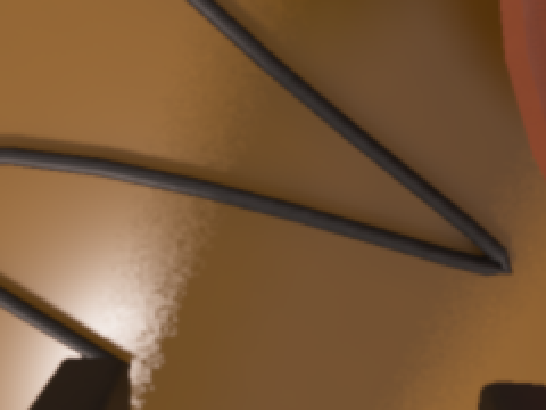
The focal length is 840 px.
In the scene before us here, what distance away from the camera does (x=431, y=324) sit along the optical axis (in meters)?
0.20

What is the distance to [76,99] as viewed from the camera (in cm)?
18.5

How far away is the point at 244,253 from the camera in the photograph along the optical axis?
19.8 centimetres

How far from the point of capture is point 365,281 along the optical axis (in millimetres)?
199

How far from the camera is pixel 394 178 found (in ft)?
0.60

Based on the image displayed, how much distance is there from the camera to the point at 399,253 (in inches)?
7.69

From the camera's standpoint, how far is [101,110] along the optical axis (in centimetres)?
18.6

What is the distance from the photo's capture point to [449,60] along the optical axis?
0.575ft
